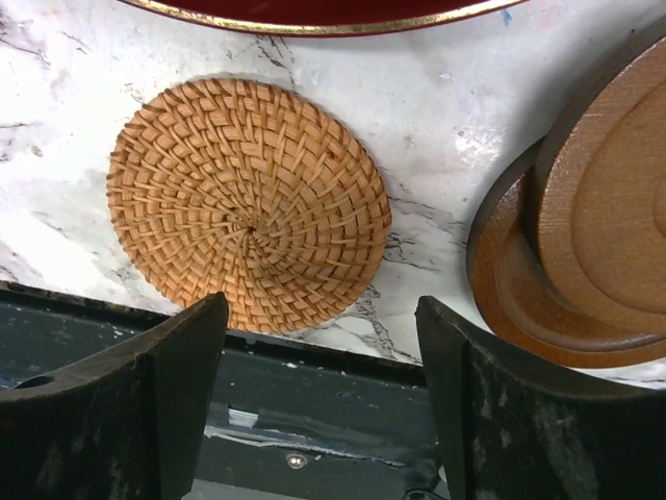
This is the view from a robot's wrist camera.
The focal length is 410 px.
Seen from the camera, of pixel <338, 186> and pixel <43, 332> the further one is pixel <43, 332>.
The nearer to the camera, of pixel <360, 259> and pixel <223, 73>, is pixel <223, 73>.
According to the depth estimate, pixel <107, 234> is 17.0 cm from the camera.
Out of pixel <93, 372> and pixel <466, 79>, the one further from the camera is pixel <466, 79>.
